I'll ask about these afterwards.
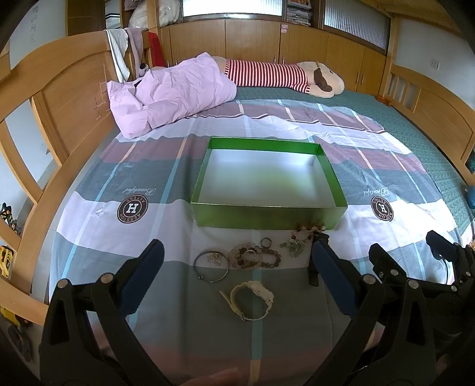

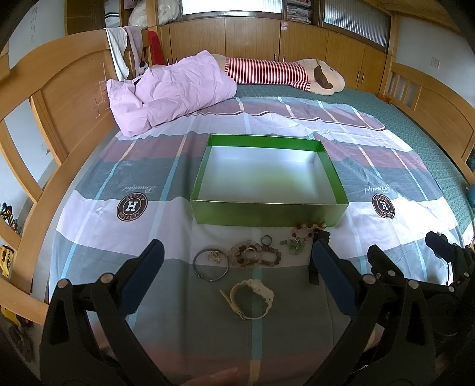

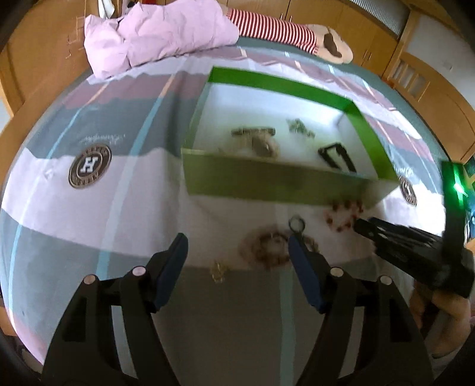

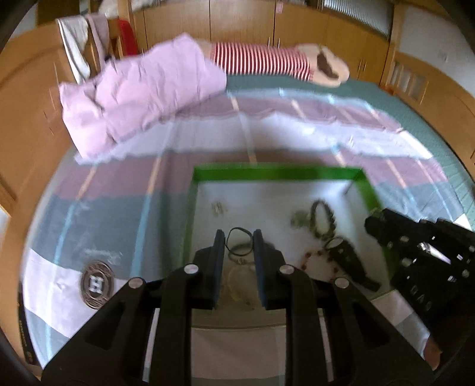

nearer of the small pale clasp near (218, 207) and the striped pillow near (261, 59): the small pale clasp
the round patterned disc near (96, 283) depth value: 19.2 centimeters
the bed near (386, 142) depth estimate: 44.4 centimeters
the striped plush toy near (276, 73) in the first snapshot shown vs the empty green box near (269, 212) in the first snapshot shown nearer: the empty green box
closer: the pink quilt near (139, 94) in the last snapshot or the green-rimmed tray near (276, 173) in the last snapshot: the green-rimmed tray
